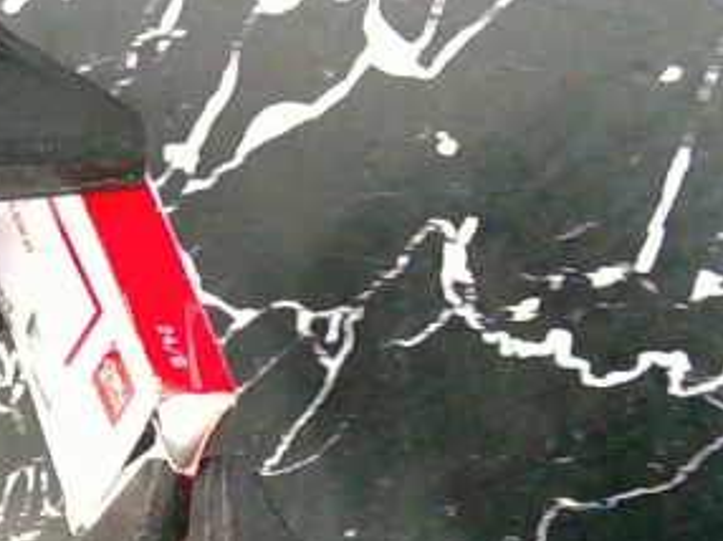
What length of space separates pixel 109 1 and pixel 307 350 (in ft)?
0.395

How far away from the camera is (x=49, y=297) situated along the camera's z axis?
15.5cm

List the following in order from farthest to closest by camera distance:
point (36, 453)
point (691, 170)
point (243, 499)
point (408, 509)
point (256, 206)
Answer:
1. point (36, 453)
2. point (256, 206)
3. point (408, 509)
4. point (691, 170)
5. point (243, 499)

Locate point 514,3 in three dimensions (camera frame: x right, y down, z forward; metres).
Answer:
(0.023, -0.041, 0.163)

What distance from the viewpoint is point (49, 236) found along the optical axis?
15.7cm

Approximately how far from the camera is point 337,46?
19.2 centimetres

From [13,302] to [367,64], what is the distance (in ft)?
0.250

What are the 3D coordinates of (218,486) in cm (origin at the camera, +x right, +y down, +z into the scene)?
(-1.8, 2.7, 12.3)

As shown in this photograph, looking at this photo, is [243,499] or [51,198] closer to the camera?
[243,499]

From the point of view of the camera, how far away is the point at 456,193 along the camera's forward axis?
0.551 feet

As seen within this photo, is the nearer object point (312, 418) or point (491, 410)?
point (491, 410)

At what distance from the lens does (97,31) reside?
0.261m

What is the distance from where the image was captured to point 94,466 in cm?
14.4

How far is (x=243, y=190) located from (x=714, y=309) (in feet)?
0.345

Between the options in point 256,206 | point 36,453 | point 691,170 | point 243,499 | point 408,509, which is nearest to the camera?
point 243,499

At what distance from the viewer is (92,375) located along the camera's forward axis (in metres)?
0.145

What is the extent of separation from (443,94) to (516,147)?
0.74 inches

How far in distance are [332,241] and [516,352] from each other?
48mm

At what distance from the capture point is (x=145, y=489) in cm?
12.4

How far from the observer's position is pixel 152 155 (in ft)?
0.778

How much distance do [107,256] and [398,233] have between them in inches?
2.07

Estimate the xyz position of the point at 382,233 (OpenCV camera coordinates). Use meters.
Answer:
(0.003, -0.006, 0.179)

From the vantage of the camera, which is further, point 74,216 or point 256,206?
point 256,206
